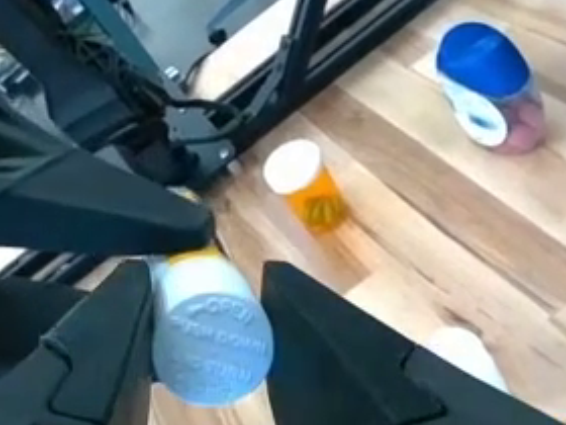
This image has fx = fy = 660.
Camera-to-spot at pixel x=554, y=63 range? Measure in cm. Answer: Approx. 54.8 centimeters.
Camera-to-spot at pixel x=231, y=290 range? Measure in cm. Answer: Approx. 9.8 centimeters.
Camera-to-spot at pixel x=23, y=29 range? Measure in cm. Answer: Approx. 50.4 centimeters.
